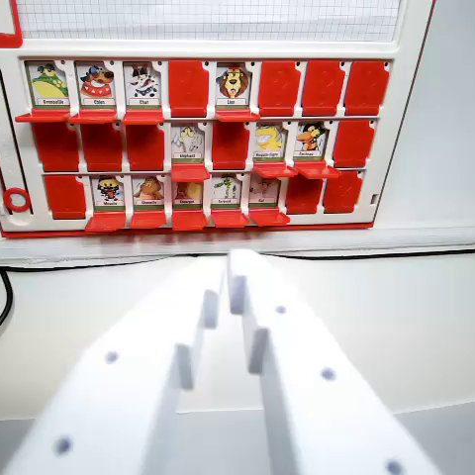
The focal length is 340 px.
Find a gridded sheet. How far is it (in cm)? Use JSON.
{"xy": [302, 20], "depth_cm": 22.8}
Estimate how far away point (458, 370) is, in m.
0.283
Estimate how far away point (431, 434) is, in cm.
26.0
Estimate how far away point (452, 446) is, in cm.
25.5
